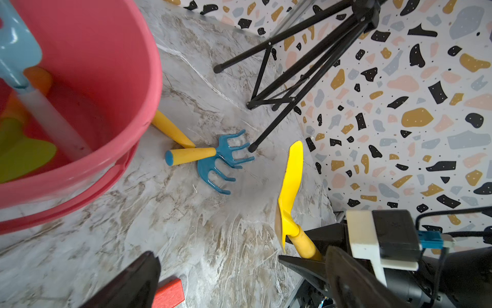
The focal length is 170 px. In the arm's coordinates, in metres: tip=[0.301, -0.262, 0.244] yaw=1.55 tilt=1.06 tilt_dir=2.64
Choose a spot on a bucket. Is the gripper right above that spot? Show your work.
Bucket: pixel (101, 60)
Going straight down, the gripper lands at: (145, 247)
Offset right in the picture ≈ -0.106 m
Offset up in the picture ≈ 0.187 m
Picture right, in the arm's axes = (cos(yaw), sin(yaw)) = (cos(1.55), sin(1.55)) = (0.021, 1.000)
Picture up, in the arm's axes = (-sin(yaw), cos(yaw)) = (-1.000, 0.021)
Move = offset right × picture right + offset up × picture up = -0.106 × (0.021, 1.000) + 0.187 × (-1.000, 0.021) = (-0.189, -0.102) m
Goal = tip + move = (0.301, -0.262) + (-0.189, -0.102) = (0.112, -0.364) m
Distance to move = √((-0.189)² + (-0.102)²) = 0.215 m
Lined up (within 0.02 m)? 0.215 ≥ 0.02, so no
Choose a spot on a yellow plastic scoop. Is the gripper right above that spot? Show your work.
Yellow plastic scoop: pixel (287, 228)
Going straight down, the gripper lands at: (145, 247)
Offset right in the picture ≈ 0.088 m
Offset up in the picture ≈ 0.019 m
Picture right, in the arm's axes = (cos(yaw), sin(yaw)) = (cos(1.55), sin(1.55)) = (0.021, 1.000)
Picture up, in the arm's axes = (-sin(yaw), cos(yaw)) = (-1.000, 0.021)
Move = offset right × picture right + offset up × picture up = 0.088 × (0.021, 1.000) + 0.019 × (-1.000, 0.021) = (-0.017, 0.088) m
Goal = tip + move = (0.301, -0.262) + (-0.017, 0.088) = (0.284, -0.174) m
Distance to move = √((-0.017)² + 0.088²) = 0.090 m
Lined up (within 0.02 m)? 0.090 ≥ 0.02, so no
